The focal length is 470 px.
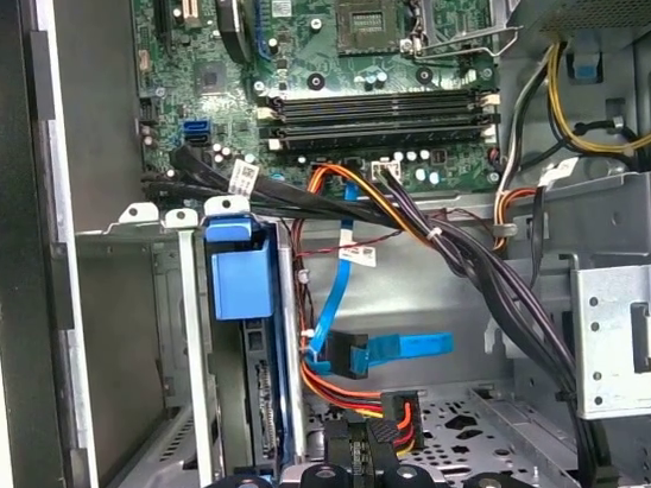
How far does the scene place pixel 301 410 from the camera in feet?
0.64

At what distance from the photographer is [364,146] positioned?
31.8 centimetres

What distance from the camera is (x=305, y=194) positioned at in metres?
0.26

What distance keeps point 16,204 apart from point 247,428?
4.68 inches

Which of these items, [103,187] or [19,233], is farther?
[103,187]

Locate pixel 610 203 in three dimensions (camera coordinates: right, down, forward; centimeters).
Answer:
(13.0, -1.8, 21.3)

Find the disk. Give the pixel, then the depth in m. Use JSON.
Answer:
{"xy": [238, 274], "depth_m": 0.183}

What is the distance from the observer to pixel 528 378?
31.0 centimetres

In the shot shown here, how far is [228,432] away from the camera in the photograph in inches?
7.36

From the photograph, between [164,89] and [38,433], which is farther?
[164,89]

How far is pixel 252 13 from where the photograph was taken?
0.959 ft

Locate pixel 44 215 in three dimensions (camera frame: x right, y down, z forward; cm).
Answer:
(-10.0, -1.0, 16.7)

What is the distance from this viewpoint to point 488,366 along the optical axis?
1.124 feet

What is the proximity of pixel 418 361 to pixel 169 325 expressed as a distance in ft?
0.60

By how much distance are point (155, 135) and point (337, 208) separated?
0.460 ft

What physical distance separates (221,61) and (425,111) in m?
0.14

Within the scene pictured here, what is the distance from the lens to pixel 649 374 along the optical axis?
18.5 cm

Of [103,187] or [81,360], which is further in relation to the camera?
[103,187]

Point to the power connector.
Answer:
(400, 414)

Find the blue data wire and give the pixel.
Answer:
(396, 349)
